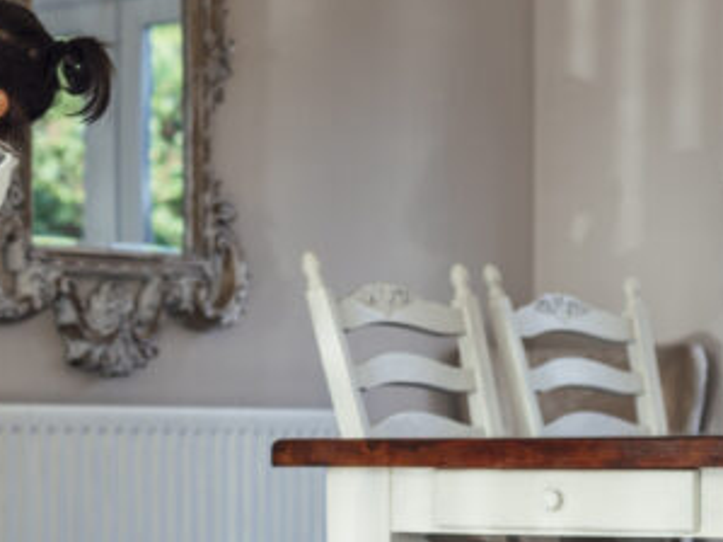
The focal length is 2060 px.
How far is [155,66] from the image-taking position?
445cm

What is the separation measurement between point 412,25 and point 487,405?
190 cm

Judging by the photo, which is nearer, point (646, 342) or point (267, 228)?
point (646, 342)

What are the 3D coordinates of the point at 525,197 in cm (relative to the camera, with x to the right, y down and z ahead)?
(46, -20, 574)

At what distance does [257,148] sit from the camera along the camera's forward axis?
480 cm

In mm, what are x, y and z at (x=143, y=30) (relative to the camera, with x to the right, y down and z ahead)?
(-468, -517, 4418)

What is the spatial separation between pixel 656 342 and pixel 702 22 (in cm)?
86

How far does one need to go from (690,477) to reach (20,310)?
198 cm

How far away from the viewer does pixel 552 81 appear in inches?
226

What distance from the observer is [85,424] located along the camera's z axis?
4127 millimetres

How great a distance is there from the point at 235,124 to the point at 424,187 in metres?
0.78

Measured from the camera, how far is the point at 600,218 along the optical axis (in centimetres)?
564

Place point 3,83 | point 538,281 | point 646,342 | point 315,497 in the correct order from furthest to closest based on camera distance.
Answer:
point 538,281, point 315,497, point 646,342, point 3,83

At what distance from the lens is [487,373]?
11.9 ft

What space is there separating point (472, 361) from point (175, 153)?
113cm

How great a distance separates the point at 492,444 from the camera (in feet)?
8.30

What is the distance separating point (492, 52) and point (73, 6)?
5.46ft

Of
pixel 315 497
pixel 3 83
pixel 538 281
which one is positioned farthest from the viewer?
pixel 538 281

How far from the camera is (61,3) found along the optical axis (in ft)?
13.8

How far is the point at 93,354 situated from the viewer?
426 cm

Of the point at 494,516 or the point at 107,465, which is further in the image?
the point at 107,465

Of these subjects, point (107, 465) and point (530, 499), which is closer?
point (530, 499)

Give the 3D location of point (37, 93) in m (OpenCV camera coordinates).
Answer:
(-0.39, -0.21, 2.44)
